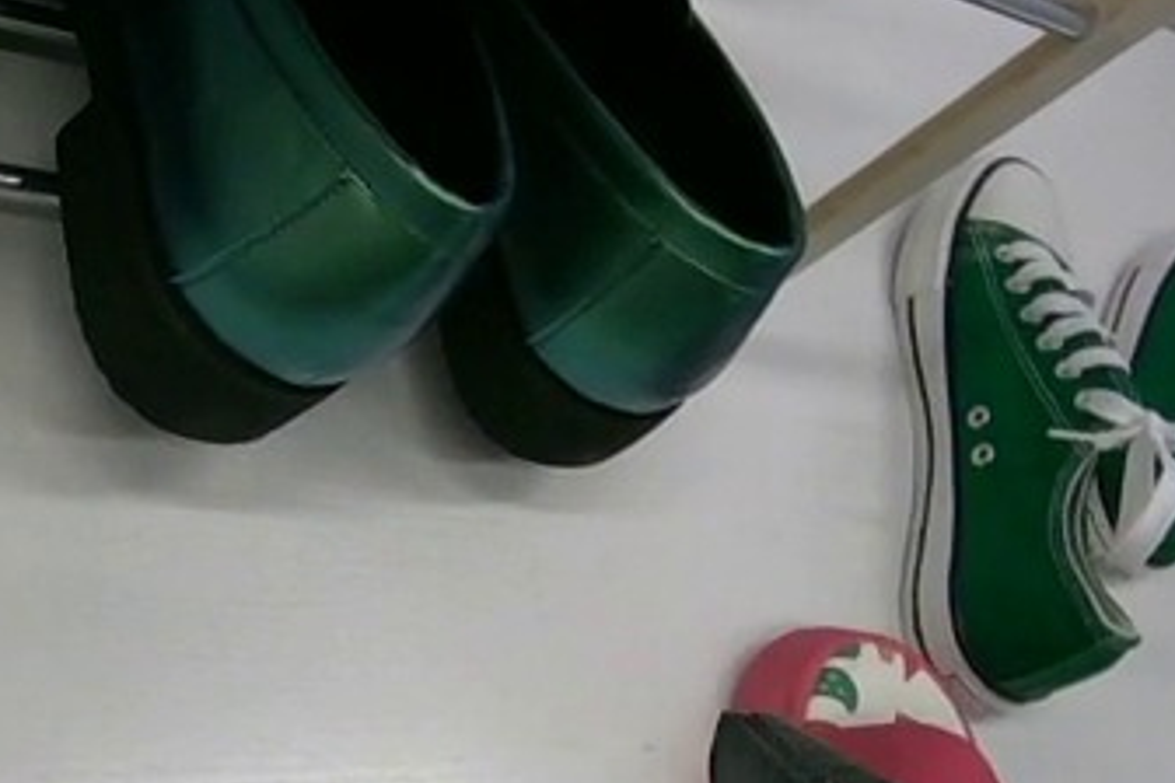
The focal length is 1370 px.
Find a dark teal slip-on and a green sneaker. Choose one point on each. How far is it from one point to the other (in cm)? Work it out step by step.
Dark teal slip-on: at (285, 159), depth ≈ 30.8 cm
Green sneaker: at (1022, 379), depth ≈ 53.3 cm
Offset in the image plane ≈ 27.2 cm
Depth offset = 53.3 − 30.8 = 22.5 cm
Straight-line distance = √(offset in the image plane² + depth offset²) = √(27.2² + 22.5²) = 35.3 cm
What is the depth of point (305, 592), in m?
0.415
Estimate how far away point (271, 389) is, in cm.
34.2
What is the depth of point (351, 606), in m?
0.420
